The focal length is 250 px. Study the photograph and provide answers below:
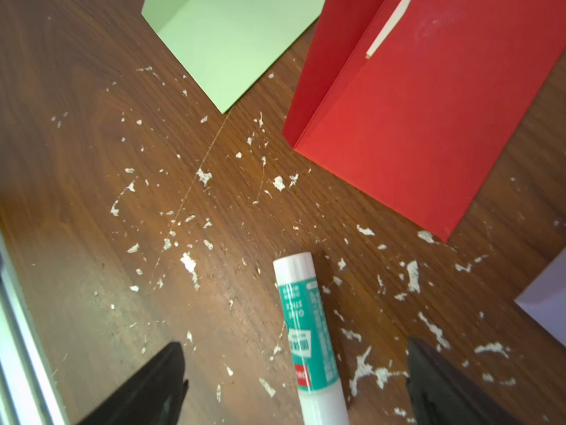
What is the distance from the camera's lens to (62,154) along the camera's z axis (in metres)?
0.253

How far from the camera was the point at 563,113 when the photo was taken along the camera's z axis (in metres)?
0.163

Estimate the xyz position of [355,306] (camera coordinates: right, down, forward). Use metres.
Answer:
(0.049, 0.059, 0.162)

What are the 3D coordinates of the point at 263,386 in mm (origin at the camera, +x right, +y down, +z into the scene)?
(-13, 109, 162)

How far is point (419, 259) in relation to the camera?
0.162 meters

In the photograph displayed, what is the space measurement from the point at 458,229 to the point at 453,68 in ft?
0.380

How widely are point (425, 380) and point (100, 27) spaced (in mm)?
420

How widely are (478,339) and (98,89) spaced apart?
15.46 inches

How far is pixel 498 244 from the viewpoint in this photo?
6.06 inches

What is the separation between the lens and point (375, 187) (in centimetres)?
17.8

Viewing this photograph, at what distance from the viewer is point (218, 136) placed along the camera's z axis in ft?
0.724

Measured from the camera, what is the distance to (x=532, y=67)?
16.9 centimetres

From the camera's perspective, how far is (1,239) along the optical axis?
24.3 centimetres

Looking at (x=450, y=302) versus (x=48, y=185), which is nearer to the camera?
(x=450, y=302)

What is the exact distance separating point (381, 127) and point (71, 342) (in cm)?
29.8

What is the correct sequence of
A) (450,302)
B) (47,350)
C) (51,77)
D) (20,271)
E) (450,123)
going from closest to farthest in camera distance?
1. (450,302)
2. (450,123)
3. (47,350)
4. (20,271)
5. (51,77)

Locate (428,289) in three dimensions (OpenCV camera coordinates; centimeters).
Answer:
(9.5, 4.7, 15.6)

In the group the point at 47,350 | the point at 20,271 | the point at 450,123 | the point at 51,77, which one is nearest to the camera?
the point at 450,123

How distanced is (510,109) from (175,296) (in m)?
0.277

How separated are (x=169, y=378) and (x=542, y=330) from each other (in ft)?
0.649

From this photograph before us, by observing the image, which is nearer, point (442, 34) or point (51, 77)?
point (442, 34)

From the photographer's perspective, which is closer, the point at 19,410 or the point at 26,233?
the point at 19,410

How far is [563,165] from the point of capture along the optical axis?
0.156 metres
